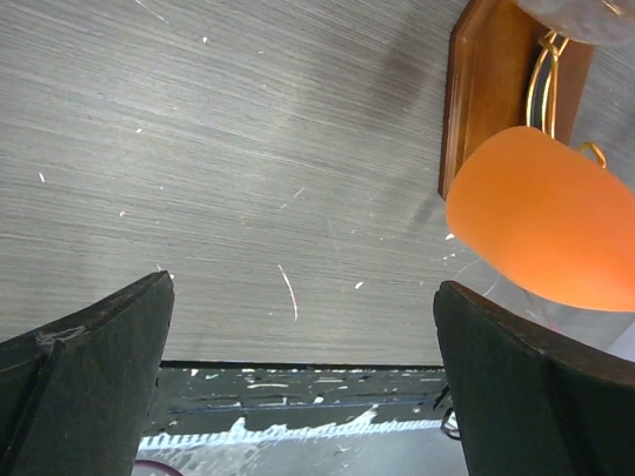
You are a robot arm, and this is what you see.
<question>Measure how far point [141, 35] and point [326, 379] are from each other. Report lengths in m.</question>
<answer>The distance is about 0.415 metres.</answer>
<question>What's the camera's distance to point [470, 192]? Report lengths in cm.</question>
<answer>Its depth is about 25.7 centimetres.</answer>
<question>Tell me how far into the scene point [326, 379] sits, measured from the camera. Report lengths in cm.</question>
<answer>Somewhere near 54.5 centimetres.</answer>
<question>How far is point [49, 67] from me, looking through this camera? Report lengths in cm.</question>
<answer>It's about 25.9 centimetres away.</answer>
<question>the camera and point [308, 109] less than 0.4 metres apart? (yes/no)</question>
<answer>Yes</answer>
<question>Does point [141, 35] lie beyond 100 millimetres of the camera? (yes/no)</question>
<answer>Yes</answer>
